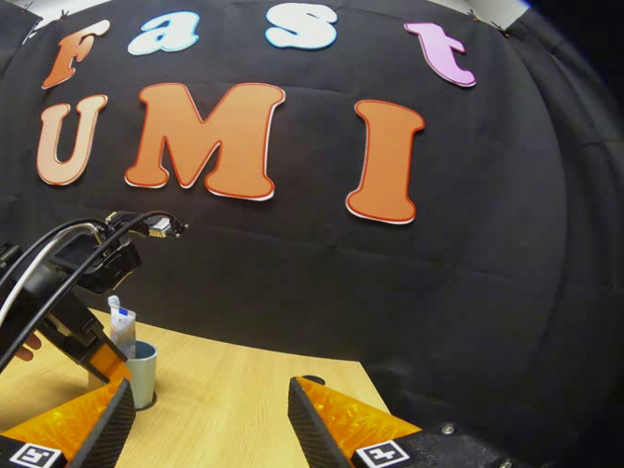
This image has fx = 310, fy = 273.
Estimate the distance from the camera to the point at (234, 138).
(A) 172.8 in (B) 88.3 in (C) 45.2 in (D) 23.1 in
(D) 23.1 in
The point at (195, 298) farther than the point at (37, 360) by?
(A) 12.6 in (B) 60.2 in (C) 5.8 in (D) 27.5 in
(A) 12.6 in
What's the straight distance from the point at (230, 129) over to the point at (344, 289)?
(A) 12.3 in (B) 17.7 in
(B) 17.7 in
